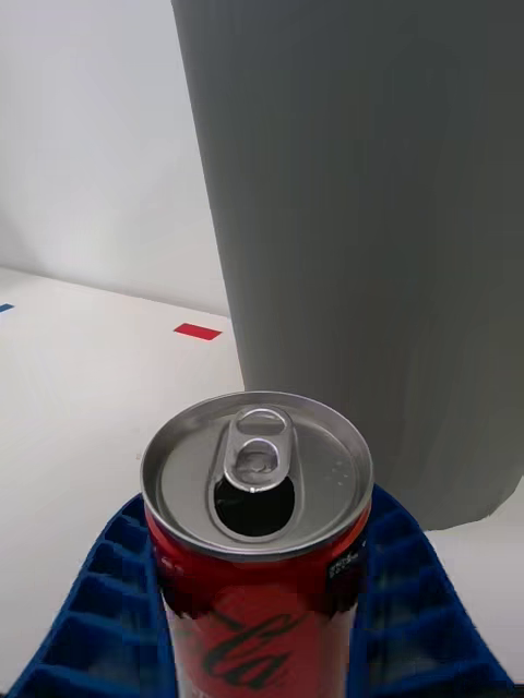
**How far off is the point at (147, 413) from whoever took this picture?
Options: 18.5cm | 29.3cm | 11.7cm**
29.3cm

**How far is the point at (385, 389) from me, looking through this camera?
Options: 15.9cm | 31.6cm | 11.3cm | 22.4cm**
15.9cm

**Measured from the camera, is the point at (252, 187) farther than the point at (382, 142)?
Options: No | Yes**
Yes

